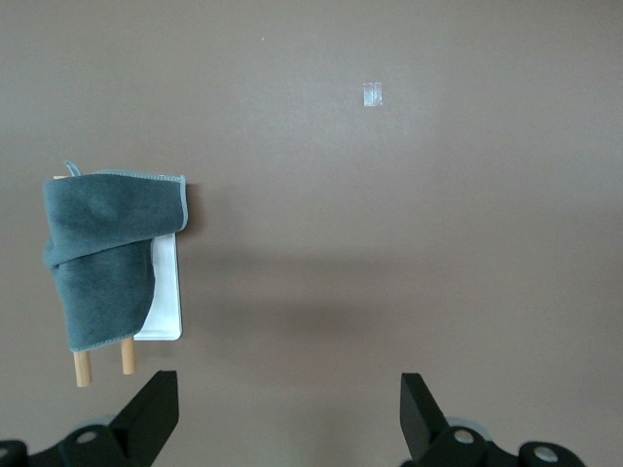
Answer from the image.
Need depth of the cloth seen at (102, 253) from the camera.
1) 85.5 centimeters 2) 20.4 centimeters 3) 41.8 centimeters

3

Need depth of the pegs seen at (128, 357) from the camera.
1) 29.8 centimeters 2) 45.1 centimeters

2

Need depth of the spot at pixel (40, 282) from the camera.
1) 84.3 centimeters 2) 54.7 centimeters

2

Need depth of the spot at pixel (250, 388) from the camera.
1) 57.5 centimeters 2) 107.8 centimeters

1

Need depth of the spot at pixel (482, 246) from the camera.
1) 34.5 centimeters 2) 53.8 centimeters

2

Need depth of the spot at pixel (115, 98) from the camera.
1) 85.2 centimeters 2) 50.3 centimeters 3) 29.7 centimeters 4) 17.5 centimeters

2

